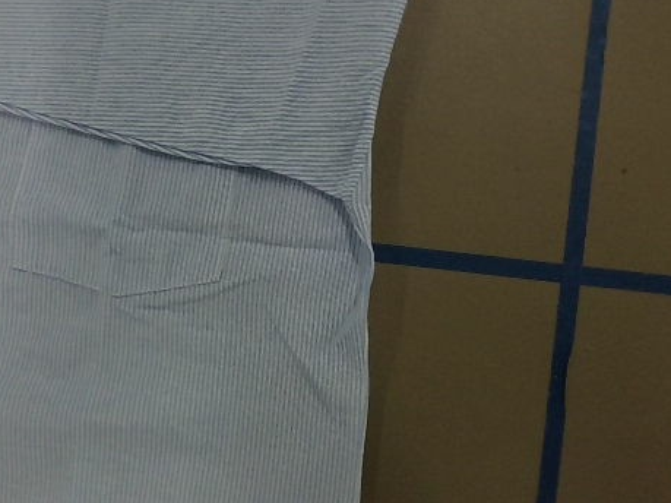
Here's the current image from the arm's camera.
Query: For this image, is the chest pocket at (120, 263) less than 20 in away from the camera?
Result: yes
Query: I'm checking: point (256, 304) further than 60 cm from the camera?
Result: no
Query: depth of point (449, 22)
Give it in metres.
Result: I'd estimate 0.360 m.
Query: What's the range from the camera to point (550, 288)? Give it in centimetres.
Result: Somewhere near 36.0 cm.
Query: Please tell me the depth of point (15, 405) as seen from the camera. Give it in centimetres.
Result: Roughly 34.7 cm.
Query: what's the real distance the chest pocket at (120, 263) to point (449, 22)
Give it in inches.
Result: Best guess: 8.5 in.
